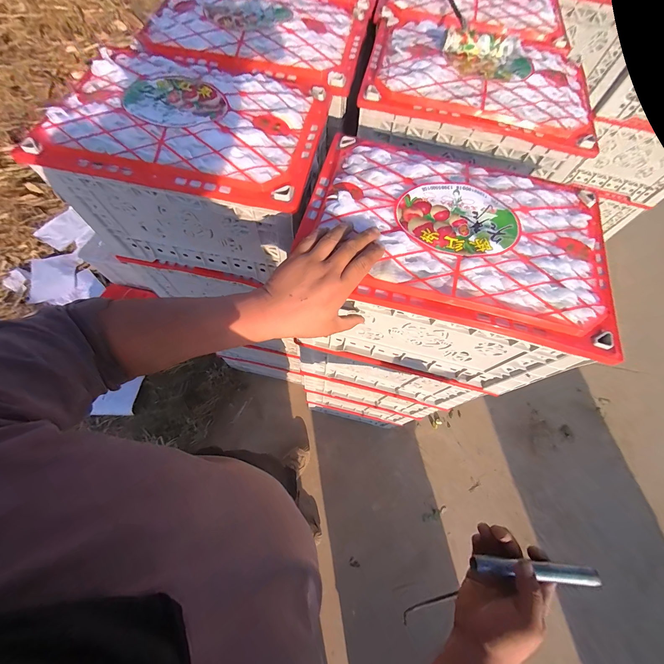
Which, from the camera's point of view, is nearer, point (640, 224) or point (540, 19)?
point (540, 19)

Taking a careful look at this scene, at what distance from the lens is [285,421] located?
132.2 centimetres

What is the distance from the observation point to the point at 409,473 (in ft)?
4.053

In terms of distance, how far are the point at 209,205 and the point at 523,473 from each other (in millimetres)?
1472

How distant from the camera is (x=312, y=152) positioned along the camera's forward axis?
0.464m

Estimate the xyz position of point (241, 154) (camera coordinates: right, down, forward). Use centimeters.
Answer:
(-13.1, -25.7, 42.0)

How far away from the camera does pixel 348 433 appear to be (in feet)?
4.324

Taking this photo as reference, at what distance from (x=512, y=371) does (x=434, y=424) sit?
0.946 metres

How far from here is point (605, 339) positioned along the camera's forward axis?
1.143 ft

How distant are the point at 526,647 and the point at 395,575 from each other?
3.348 feet

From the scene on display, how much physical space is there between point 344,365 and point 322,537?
882mm

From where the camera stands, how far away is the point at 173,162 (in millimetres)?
417

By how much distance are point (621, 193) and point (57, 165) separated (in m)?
1.530

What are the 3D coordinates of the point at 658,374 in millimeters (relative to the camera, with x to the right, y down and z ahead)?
(1589, 205, 1417)

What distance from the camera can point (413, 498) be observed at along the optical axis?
47.14 inches

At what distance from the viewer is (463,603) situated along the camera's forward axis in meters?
0.364

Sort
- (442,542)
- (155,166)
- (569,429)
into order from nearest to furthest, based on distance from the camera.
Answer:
(155,166) < (442,542) < (569,429)

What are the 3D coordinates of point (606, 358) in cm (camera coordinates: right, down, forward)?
(32.2, 3.1, 34.2)

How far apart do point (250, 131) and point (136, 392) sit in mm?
1203

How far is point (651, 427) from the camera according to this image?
1356 millimetres

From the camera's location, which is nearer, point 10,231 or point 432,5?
point 432,5

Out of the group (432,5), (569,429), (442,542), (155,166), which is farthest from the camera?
(569,429)

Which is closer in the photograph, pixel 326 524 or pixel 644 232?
pixel 326 524
